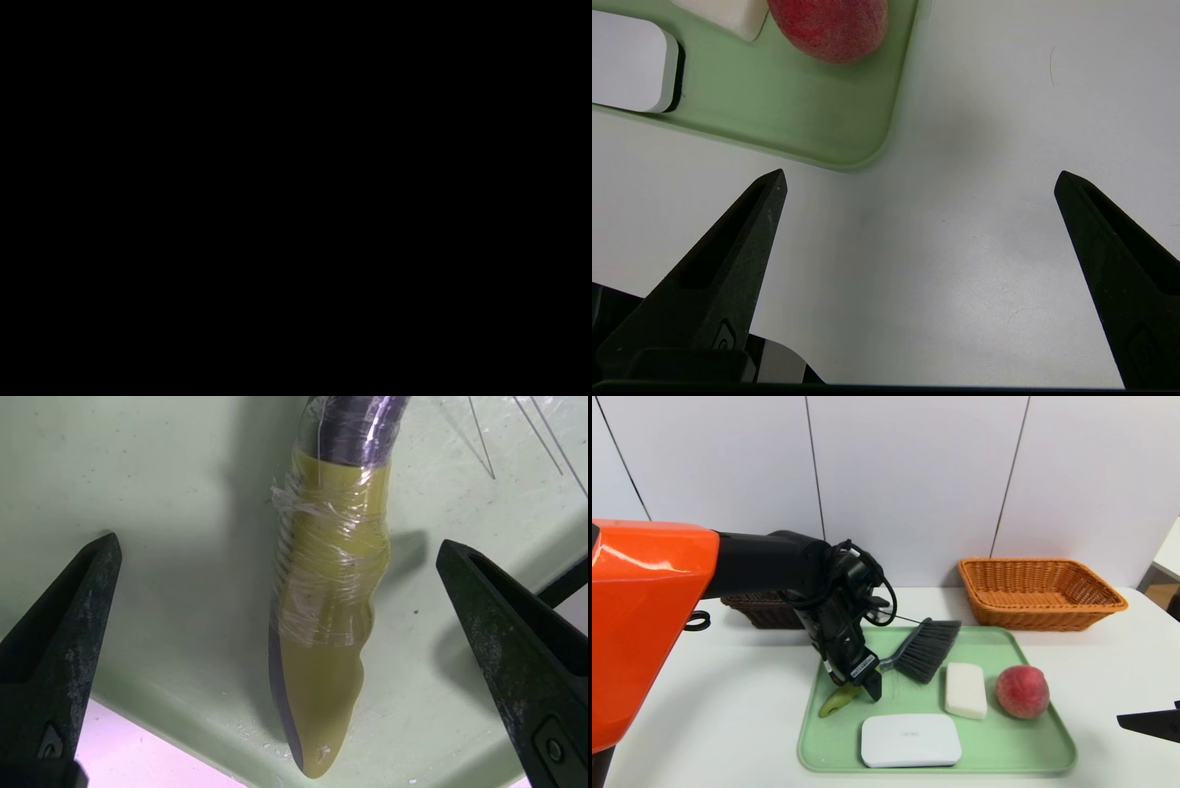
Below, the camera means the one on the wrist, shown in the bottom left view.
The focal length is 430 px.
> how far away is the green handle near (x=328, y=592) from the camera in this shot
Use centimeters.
10.4 cm
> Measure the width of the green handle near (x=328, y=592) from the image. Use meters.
0.026 m
